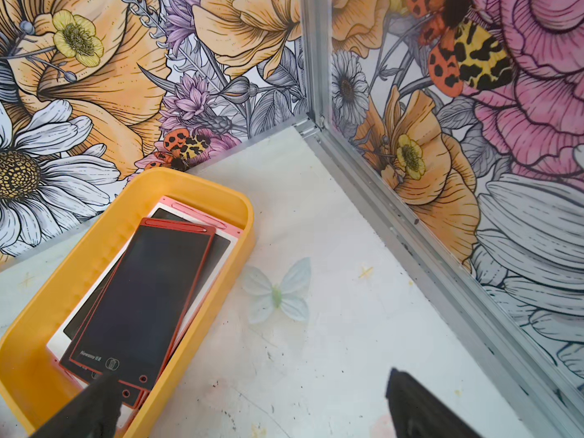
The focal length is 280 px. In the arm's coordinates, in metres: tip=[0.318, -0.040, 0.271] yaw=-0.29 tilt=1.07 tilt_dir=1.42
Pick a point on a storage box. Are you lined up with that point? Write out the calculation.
Storage box: pixel (34, 385)
Spot straight below the gripper: (313, 412)
Gap right in the image ≈ -0.363 m
Gap up in the image ≈ 0.028 m
Image right, in the arm's axes = (cos(yaw), sin(yaw)) = (cos(-0.29), sin(-0.29)) = (0.958, -0.286)
Image up, in the arm's axes = (-sin(yaw), cos(yaw)) = (0.286, 0.958)
Move = gap right × image right + gap up × image up = -0.363 × (0.958, -0.286) + 0.028 × (0.286, 0.958) = (-0.340, 0.131) m
Goal = tip + move = (0.318, -0.040) + (-0.340, 0.131) = (-0.022, 0.091) m
Distance to move = √((-0.340)² + 0.131²) = 0.364 m
Lined up (within 0.02 m)? 0.364 ≥ 0.02, so no
